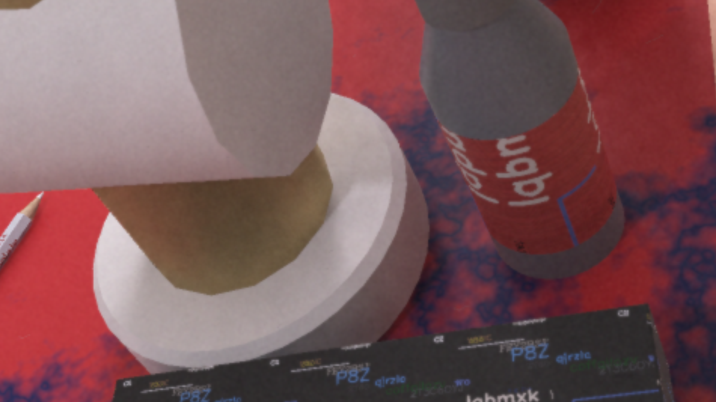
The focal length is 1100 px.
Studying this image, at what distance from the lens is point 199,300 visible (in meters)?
0.394

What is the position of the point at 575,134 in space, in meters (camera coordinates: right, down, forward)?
(0.067, -0.021, 0.346)

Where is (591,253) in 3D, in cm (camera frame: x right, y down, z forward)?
(7.9, 1.8, 38.4)

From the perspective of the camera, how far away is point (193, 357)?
1.250 feet

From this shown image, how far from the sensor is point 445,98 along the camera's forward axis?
33.3cm

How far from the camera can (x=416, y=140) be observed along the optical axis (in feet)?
1.495

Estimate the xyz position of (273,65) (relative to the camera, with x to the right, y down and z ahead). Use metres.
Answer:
(-0.026, -0.041, 0.331)

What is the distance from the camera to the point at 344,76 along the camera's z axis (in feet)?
1.630

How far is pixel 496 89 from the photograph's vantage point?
0.324 metres

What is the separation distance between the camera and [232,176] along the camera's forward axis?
0.320 m

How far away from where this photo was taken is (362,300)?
381 millimetres

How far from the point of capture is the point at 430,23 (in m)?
0.320
